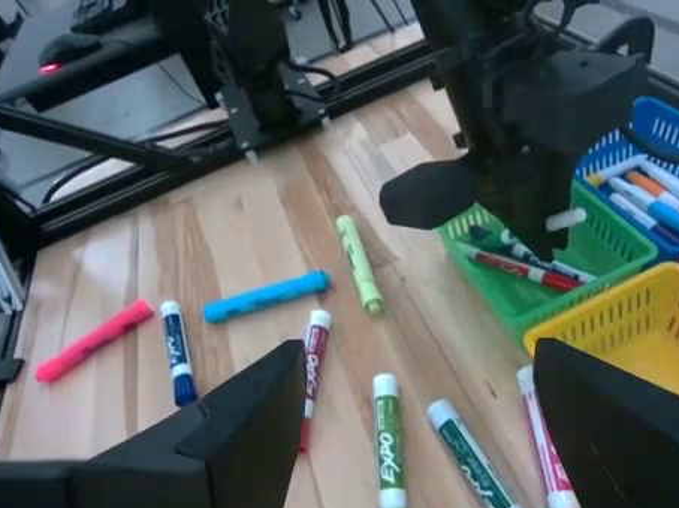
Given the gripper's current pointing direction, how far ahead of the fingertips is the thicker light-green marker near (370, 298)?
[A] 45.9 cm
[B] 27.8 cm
[B] 27.8 cm
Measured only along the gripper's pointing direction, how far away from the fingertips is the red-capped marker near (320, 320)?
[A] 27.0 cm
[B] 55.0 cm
[A] 27.0 cm
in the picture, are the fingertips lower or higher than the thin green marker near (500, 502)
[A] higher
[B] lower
[A] higher
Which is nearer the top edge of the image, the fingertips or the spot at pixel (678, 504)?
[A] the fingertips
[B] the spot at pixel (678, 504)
[A] the fingertips
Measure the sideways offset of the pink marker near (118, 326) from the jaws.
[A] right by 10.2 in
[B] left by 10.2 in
[B] left by 10.2 in
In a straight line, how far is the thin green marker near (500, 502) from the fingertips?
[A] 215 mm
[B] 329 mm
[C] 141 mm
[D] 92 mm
[A] 215 mm
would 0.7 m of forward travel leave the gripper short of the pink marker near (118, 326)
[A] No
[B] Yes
[A] No
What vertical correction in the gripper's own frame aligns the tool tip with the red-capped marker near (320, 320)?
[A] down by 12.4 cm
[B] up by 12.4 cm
[A] down by 12.4 cm
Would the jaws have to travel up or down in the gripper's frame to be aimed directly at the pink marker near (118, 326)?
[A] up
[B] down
[B] down
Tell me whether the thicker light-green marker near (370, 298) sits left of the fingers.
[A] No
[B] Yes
[B] Yes
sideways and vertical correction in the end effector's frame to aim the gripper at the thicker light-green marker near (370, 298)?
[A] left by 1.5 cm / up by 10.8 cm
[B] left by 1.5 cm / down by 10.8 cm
[B] left by 1.5 cm / down by 10.8 cm
